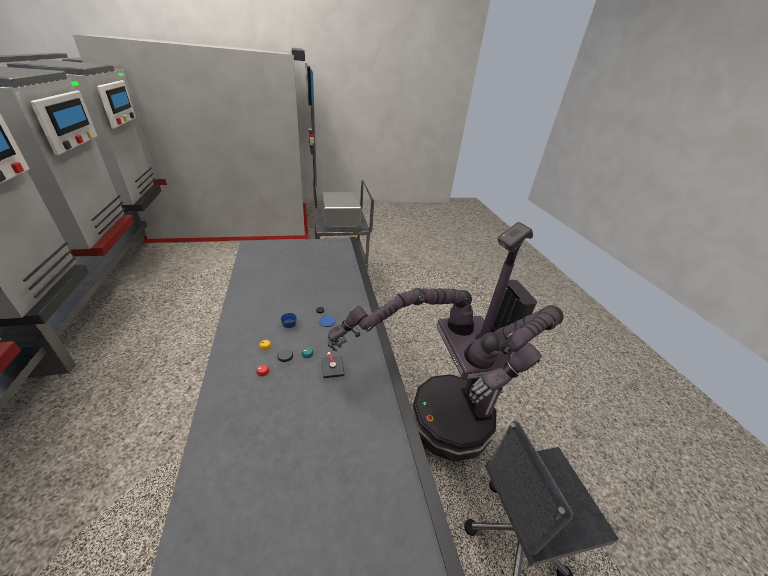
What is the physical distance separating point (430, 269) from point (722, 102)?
3734 millimetres

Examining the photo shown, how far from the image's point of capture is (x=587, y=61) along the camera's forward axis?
5414 mm

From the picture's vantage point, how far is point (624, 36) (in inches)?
188.36

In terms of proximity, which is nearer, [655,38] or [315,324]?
[315,324]

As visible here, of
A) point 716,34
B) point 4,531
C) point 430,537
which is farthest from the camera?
point 716,34

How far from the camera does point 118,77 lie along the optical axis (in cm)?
319.4

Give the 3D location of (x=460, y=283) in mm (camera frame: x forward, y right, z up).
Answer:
(4216, 970, 57)

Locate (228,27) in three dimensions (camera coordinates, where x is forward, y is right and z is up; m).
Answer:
(4.354, -2.037, 3.412)

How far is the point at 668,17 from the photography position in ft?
13.813

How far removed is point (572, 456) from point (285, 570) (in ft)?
7.119

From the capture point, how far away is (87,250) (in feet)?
8.661

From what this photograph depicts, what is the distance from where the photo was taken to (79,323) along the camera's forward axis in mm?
3126

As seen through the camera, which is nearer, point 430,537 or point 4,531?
point 430,537

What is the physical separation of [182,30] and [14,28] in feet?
6.055

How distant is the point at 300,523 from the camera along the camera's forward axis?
4.280ft

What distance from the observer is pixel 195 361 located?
2877 millimetres

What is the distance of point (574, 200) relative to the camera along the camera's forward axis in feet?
19.168

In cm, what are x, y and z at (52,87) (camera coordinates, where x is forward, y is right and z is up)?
(232.2, -231.6, 140.1)

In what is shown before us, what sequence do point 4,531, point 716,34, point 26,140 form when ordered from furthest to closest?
point 716,34, point 26,140, point 4,531

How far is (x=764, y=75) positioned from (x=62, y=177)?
6390 mm

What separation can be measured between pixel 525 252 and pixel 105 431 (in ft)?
16.949

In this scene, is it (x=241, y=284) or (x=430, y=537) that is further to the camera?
(x=241, y=284)

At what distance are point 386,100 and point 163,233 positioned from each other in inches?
149.52
